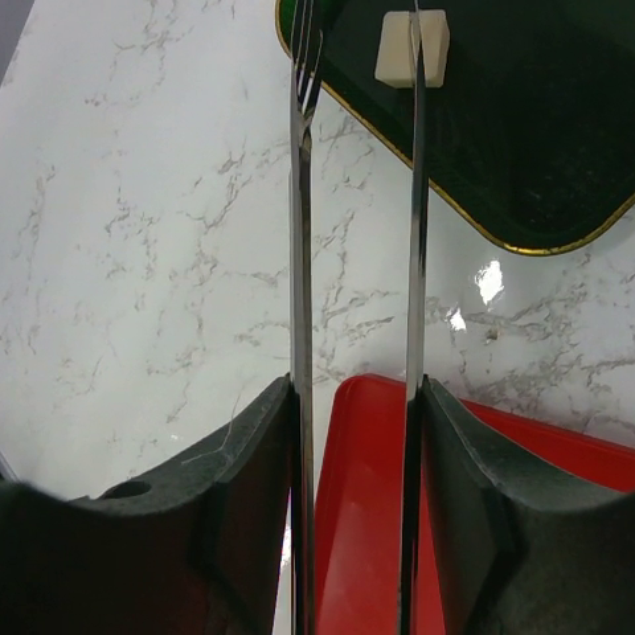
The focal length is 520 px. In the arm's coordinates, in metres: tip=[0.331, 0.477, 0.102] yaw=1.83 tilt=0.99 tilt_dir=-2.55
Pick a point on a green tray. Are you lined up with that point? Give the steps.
Green tray: at (569, 102)
Spot straight below the gripper: (442, 373)
Offset right in the image ~ 0.055 m
Offset up in the image ~ 0.106 m
Image right, in the arm's axes = (cos(yaw), sin(yaw)) = (cos(1.83), sin(1.83)) = (-0.256, 0.967)
Image up, in the arm's axes = (-sin(yaw), cos(yaw)) = (-0.967, -0.256)
Move = offset right * image right + offset up * image up = 0.055 * (-0.256, 0.967) + 0.106 * (-0.967, -0.256) = (-0.117, 0.026) m
Goal = tip + move = (0.331, 0.477) + (-0.117, 0.026) = (0.214, 0.503) m
Length of the move = sqrt((-0.117)**2 + 0.026**2) = 0.120 m
Lined up (within 0.02 m)? 0.120 >= 0.02, so no
